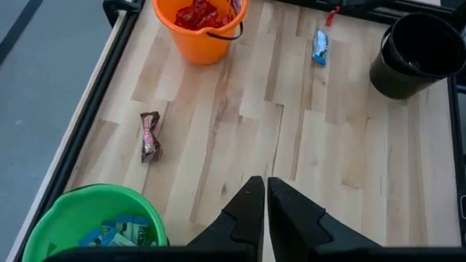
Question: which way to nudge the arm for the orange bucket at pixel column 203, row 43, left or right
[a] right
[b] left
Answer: b

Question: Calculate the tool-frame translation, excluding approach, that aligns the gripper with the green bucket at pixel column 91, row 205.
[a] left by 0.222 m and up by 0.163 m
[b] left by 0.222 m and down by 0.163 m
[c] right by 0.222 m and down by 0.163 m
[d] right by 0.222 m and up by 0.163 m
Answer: b

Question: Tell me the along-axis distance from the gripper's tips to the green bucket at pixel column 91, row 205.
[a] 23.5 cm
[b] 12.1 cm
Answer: a

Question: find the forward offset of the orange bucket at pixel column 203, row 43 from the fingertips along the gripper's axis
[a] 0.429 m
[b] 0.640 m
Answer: a

